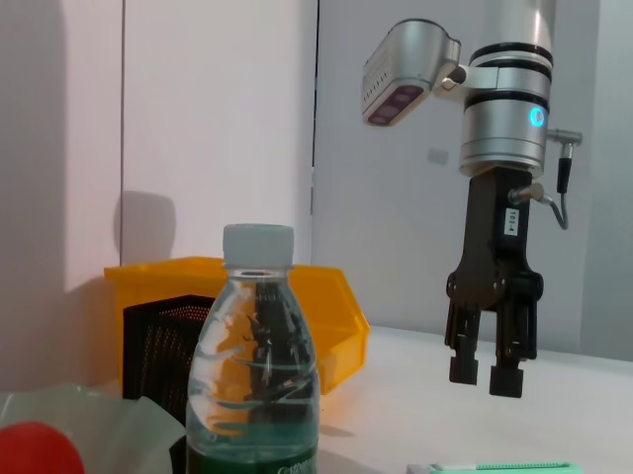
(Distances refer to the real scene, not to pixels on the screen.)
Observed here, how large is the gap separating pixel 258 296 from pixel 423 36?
23.6 centimetres

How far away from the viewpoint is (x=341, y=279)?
23.97 inches

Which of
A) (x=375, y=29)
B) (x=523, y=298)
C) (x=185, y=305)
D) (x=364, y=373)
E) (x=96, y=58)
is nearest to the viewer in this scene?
(x=523, y=298)

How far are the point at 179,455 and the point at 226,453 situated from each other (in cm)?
10.0

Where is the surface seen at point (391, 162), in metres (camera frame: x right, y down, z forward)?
(0.126, -0.120, 0.931)

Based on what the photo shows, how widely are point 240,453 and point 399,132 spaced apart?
0.74m

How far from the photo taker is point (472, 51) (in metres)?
0.87

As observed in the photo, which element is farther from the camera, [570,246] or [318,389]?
[570,246]

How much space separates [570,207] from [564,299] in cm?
12.7

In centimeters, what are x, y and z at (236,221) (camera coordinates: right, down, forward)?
(-9.7, -2.4, 80.7)

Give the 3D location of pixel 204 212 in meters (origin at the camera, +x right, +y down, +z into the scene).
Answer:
(-0.130, -0.033, 0.744)

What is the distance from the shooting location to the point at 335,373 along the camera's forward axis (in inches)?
20.79

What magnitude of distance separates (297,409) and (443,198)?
69.0cm

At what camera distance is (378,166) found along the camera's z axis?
0.94m

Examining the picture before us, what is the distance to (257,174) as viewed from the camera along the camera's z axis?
844 millimetres

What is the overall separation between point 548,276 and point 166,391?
0.61 meters

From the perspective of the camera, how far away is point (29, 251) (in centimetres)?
53.3

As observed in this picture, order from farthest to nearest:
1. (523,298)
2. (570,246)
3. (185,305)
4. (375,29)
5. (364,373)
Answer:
1. (375,29)
2. (570,246)
3. (364,373)
4. (185,305)
5. (523,298)

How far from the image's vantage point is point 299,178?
3.119ft

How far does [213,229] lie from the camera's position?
30.00 inches

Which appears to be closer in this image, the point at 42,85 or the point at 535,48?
the point at 535,48

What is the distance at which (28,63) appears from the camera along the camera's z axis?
1.711ft

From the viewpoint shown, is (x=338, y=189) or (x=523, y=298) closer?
(x=523, y=298)
